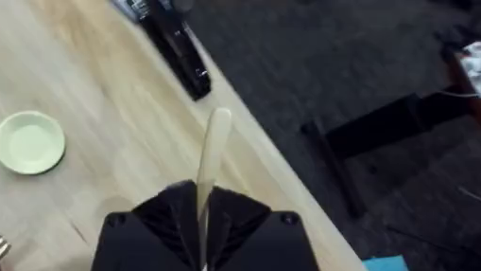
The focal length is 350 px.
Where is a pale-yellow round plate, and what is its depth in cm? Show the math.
Location: (28, 134)
Opposite edges: (29, 111), (29, 173)
Size in pixels = 173 - 111 = 62 px
Actual size ~ 7.9 cm
Distance from the camera = focal length * actual size / size in pixels = 350 * 7.9 / 62 = 44.6 cm
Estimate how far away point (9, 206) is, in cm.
41.2
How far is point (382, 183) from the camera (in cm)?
188.4
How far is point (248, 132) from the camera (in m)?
0.552
